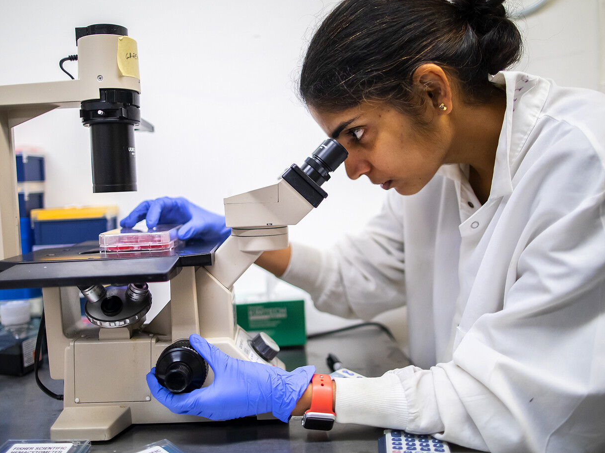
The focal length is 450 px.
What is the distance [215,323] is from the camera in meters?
0.81

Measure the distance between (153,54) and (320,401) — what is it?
111 centimetres

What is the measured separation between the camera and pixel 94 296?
2.46 feet

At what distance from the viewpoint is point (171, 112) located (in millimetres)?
1365

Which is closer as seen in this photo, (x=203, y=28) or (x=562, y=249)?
(x=562, y=249)

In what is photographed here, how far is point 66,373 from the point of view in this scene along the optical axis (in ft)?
2.46

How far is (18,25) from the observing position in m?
1.29

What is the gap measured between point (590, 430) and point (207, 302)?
627mm

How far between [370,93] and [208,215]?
527 mm

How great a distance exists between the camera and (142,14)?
1.32 m

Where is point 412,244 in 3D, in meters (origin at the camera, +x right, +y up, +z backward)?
(0.29, -0.05, -1.25)

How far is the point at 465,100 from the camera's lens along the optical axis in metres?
0.95

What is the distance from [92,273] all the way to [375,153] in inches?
22.5

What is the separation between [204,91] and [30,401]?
945 mm

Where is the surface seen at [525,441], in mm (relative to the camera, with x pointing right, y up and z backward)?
(321, -312, -687)

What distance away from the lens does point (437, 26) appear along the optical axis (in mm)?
873

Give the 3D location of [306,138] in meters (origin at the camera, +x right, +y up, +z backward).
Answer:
(0.01, 0.28, -1.42)

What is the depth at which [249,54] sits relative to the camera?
1.38 metres

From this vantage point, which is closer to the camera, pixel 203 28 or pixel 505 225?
pixel 505 225

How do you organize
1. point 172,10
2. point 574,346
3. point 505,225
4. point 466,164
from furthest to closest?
point 172,10 → point 466,164 → point 505,225 → point 574,346

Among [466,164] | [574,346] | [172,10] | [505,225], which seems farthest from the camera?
[172,10]

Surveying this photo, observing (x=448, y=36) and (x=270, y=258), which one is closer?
(x=448, y=36)

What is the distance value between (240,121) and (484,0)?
2.42 ft
